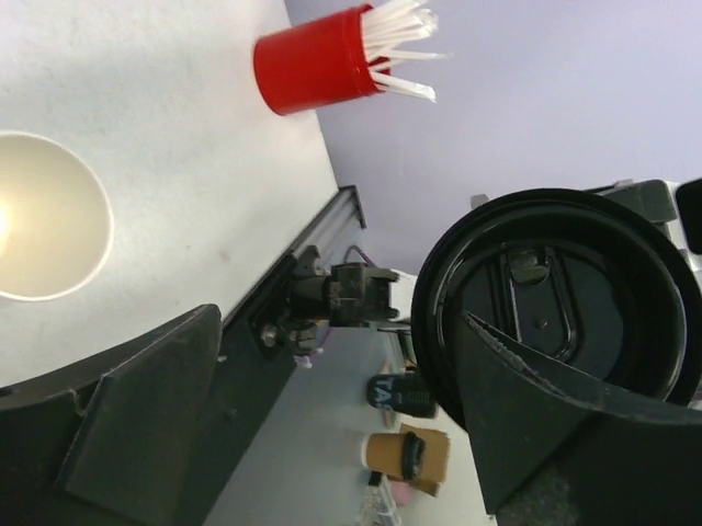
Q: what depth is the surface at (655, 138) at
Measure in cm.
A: 62.4
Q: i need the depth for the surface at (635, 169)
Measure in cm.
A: 65.9
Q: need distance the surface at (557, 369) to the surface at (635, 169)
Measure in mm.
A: 715
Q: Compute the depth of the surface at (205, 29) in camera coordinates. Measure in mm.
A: 478
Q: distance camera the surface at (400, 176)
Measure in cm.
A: 78.8
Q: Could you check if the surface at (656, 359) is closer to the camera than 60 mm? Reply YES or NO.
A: NO
